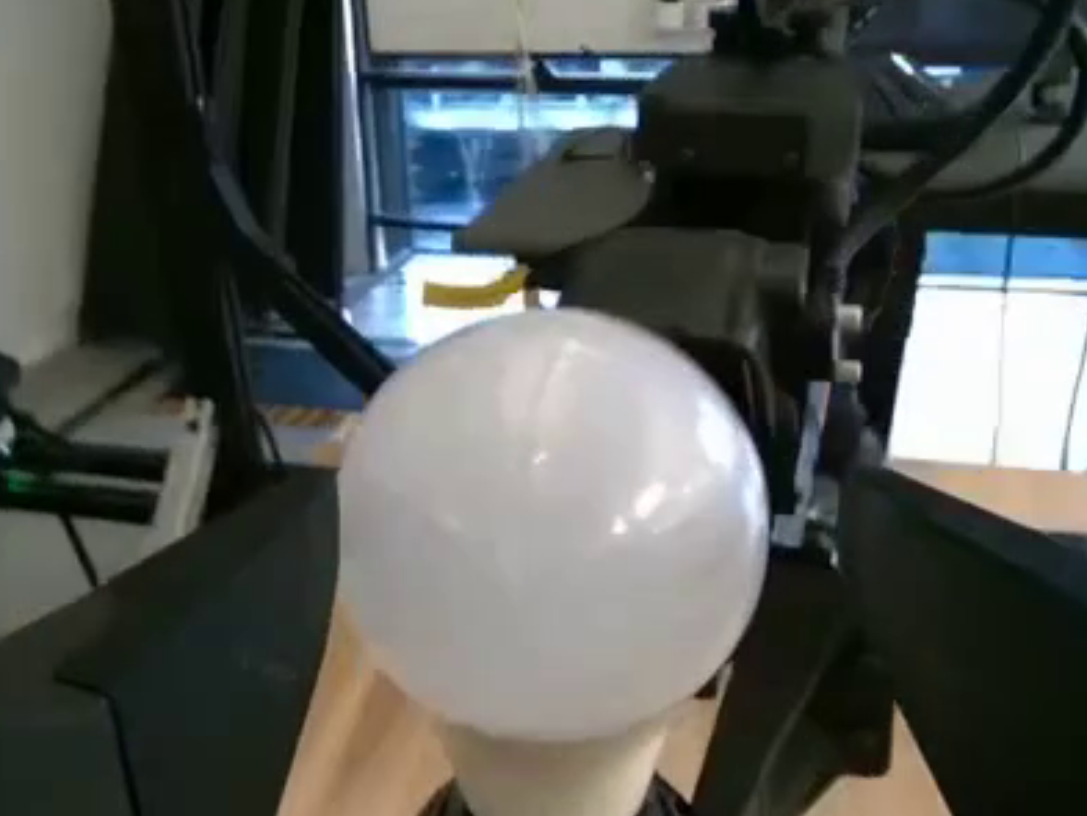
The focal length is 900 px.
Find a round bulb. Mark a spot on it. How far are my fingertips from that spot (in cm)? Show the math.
Where the fingertips would meet: at (599, 503), depth ≈ 10.9 cm
Round bulb: at (554, 477), depth ≈ 10.9 cm
Ahead = object depth - fingertip depth = 10.9 - 10.9 = 0.0 cm
Right of the fingertips ≈ -0.5 cm
Down from the fingertips ≈ -0.3 cm
Distance = √(ahead² + right² + down²) = √(0.0² + (-0.5)² + (-0.3)²) = 0.6 cm
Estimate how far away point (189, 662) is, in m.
0.068
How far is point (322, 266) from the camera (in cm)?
296.2
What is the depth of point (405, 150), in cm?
305.4
